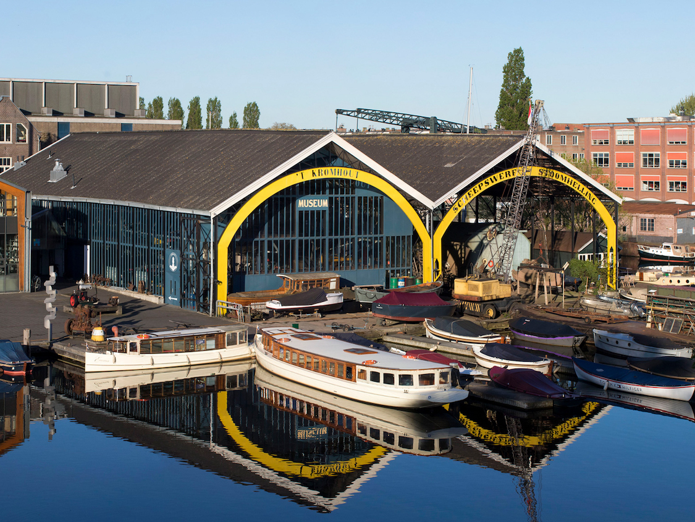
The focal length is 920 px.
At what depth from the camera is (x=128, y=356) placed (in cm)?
3823

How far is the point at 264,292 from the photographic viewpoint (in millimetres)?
48523

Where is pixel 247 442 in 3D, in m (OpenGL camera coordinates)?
(-3.24, -5.86, -29.91)

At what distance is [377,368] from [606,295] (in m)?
25.0

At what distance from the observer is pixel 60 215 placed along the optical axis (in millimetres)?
60126

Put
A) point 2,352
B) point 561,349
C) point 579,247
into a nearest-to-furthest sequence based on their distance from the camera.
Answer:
1. point 2,352
2. point 561,349
3. point 579,247

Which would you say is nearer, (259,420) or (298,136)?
(259,420)

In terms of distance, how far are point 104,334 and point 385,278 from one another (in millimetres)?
18430

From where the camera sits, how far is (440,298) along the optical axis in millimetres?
49226

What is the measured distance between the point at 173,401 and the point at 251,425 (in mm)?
4584

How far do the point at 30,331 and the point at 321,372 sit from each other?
14.2 meters

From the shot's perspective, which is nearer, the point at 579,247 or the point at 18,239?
the point at 18,239

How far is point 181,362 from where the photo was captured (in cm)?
3922

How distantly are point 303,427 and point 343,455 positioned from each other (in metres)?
3.17

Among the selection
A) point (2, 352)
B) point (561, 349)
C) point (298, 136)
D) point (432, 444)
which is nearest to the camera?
point (432, 444)

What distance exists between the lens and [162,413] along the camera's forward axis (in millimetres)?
33284

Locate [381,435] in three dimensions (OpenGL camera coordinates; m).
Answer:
(1.14, -5.86, -31.04)

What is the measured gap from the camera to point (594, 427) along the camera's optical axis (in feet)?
107

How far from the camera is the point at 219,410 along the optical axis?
110 feet

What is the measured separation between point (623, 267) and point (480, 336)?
134ft

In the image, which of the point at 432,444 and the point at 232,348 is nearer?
the point at 432,444

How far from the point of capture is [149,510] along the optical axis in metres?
23.9

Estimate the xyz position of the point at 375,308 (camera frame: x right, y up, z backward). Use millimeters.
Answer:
(1430, -2430, -47525)
